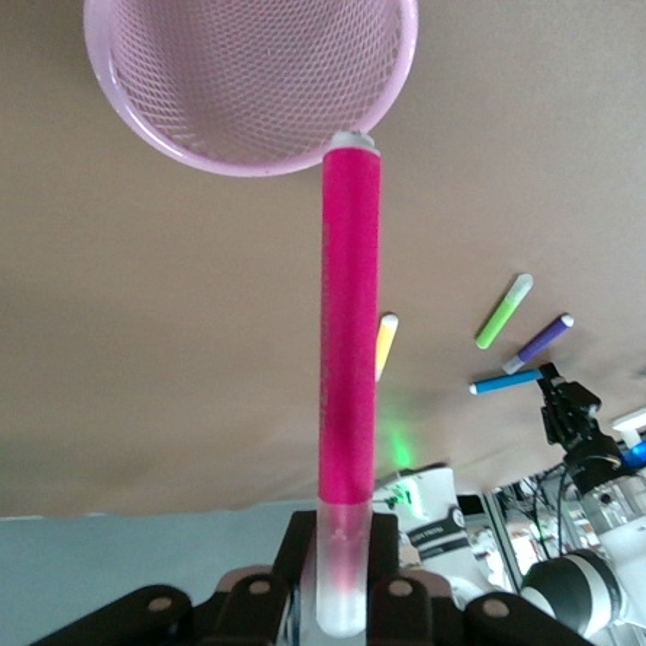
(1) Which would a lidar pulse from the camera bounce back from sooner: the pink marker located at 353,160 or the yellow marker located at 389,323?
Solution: the pink marker
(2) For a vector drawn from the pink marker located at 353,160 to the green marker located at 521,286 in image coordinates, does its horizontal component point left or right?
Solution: right
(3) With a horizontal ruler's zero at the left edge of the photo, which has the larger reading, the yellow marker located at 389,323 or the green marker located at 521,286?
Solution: the green marker
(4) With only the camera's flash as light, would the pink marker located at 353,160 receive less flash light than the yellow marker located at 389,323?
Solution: no
